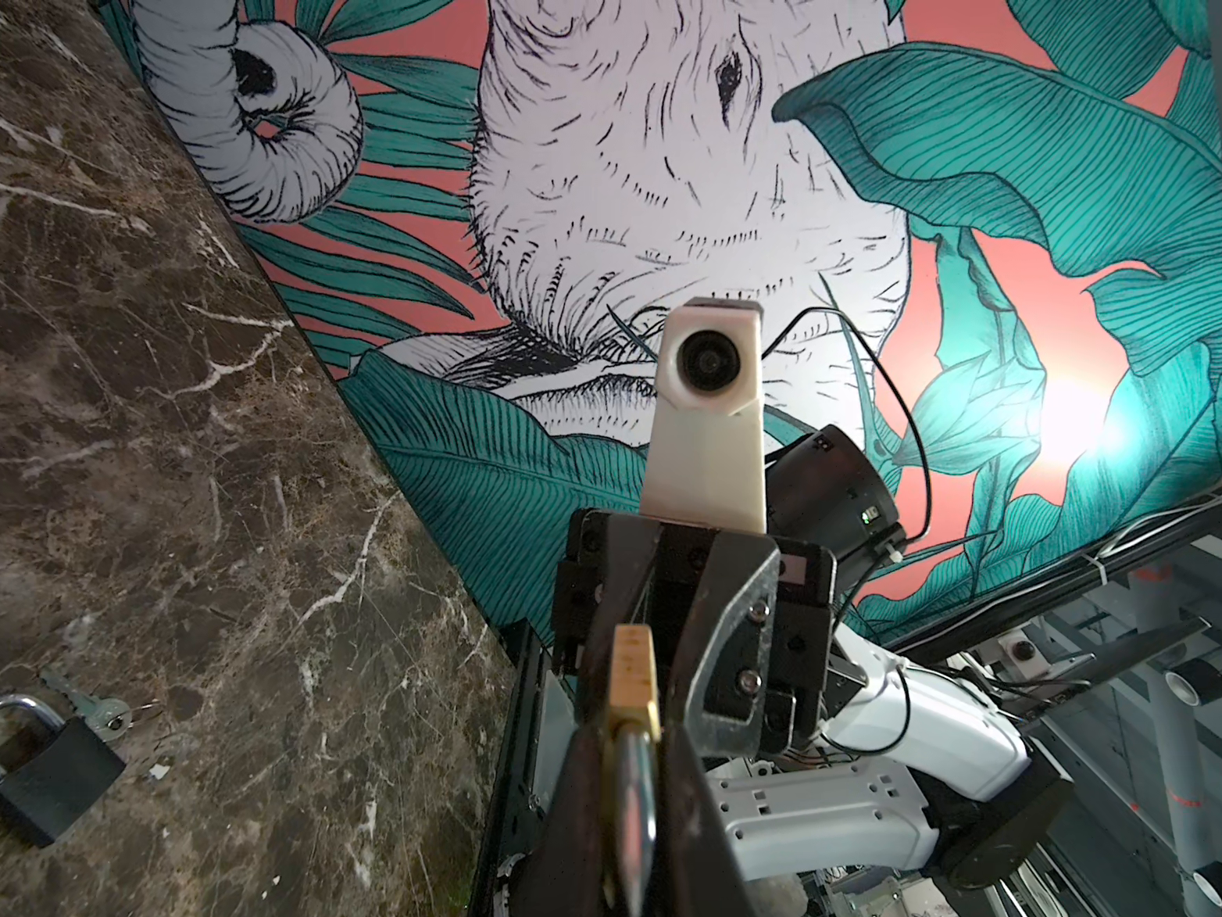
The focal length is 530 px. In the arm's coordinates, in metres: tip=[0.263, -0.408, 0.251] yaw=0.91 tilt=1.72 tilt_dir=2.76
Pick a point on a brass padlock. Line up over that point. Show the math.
Brass padlock: at (630, 669)
Where the gripper would land: below the image
Error right in the image: about -0.014 m
Error up in the image: about -0.001 m
Image right, in the arm's axes = (cos(yaw), sin(yaw)) = (cos(0.91), sin(0.91)) = (0.614, 0.790)
Image up, in the arm's axes = (-sin(yaw), cos(yaw)) = (-0.790, 0.614)
Move = error right * image right + error up * image up = -0.014 * (0.614, 0.790) + (-0.001) * (-0.790, 0.614) = (-0.008, -0.012) m
Goal = tip + move = (0.263, -0.408) + (-0.008, -0.012) = (0.255, -0.420) m
Distance to move = sqrt((-0.008)^2 + (-0.012)^2) = 0.014 m
Lined up before moving (within 0.02 m)? 0.014 < 0.02, so yes
